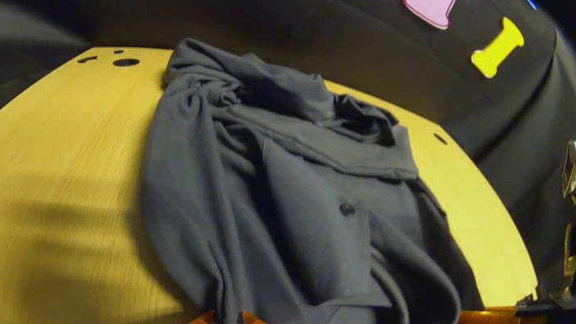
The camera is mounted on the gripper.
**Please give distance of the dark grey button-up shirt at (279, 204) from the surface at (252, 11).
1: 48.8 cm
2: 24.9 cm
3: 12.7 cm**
1

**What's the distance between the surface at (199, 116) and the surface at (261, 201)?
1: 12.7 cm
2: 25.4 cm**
1

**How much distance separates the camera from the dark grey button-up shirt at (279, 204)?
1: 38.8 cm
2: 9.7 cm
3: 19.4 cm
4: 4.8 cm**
3

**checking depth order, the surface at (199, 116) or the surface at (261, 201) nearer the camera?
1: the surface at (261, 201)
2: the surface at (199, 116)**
1

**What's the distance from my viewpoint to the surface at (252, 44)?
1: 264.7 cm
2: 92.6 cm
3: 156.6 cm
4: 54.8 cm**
4

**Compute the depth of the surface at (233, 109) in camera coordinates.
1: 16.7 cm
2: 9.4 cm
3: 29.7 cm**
3

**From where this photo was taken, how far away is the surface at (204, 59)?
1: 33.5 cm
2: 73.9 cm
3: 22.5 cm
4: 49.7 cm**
1

